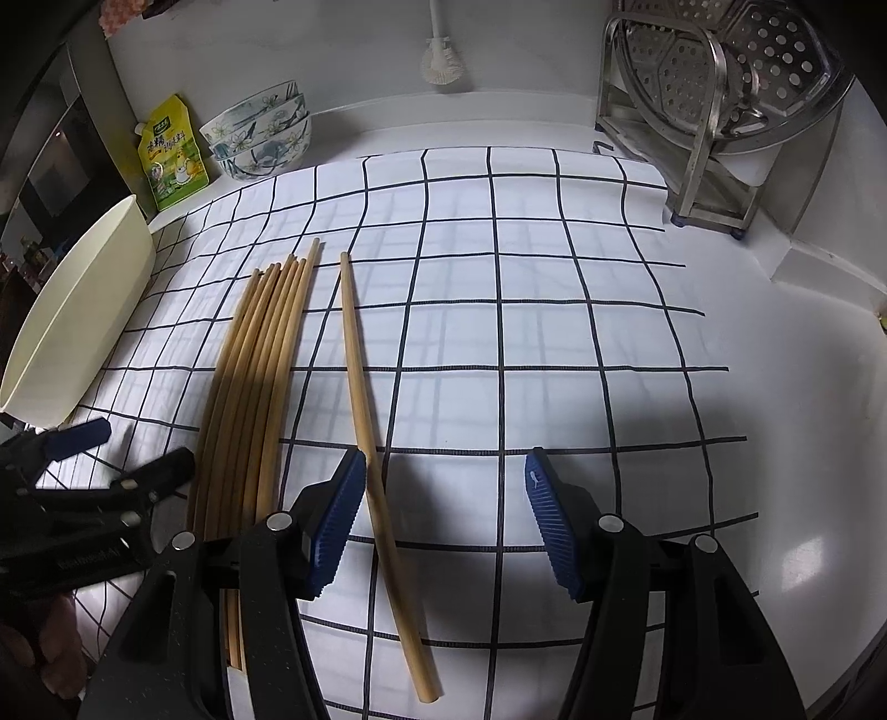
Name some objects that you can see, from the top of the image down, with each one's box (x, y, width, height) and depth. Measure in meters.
1. patterned ceramic bowl: [211, 94, 98, 66]; 0.229 m
2. patterned ceramic bowl: [219, 115, 93, 66]; 0.263 m
3. checkered cloth: [45, 147, 712, 573]; 0.171 m
4. wooden chopstick: [255, 238, 64, 283]; 0.134 m
5. wooden chopstick: [340, 253, 100, 450]; 0.092 m
6. wooden chopstick: [186, 269, 77, 268]; 0.178 m

